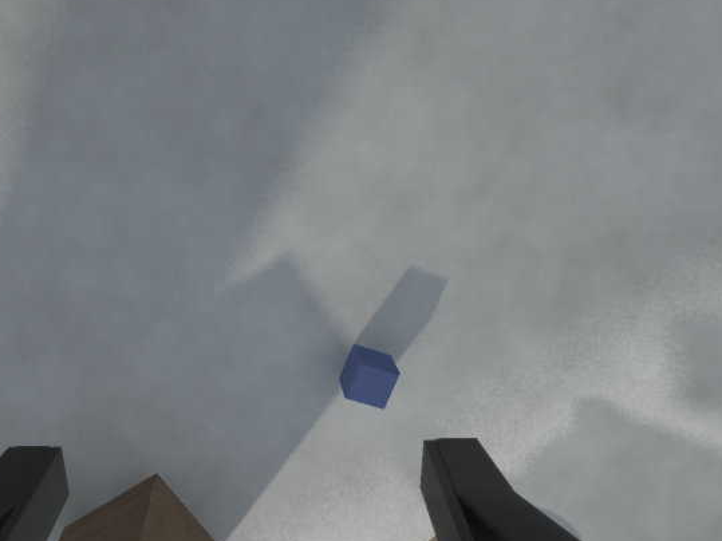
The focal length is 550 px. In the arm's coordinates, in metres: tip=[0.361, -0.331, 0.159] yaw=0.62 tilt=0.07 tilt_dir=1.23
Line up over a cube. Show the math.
Cube: at (369, 376)
Spot straight below the gripper: (248, 266)
Error right in the picture ≈ 0.053 m
Error up in the picture ≈ -0.049 m
Picture right, in the arm's axes = (cos(yaw), sin(yaw)) = (cos(0.62), sin(0.62)) = (0.814, 0.581)
Picture up, in the arm's axes = (-sin(yaw), cos(yaw)) = (-0.581, 0.814)
Move = error right × picture right + error up × picture up = 0.053 × (0.814, 0.581) + (-0.049) × (-0.581, 0.814) = (0.072, -0.009) m
Target = tip + move = (0.361, -0.331) + (0.072, -0.009) = (0.433, -0.340) m
Length of the move = √(0.072² + (-0.009)²) = 0.073 m
Lined up already (within 0.02 m)? 0.073 ≥ 0.02, so no
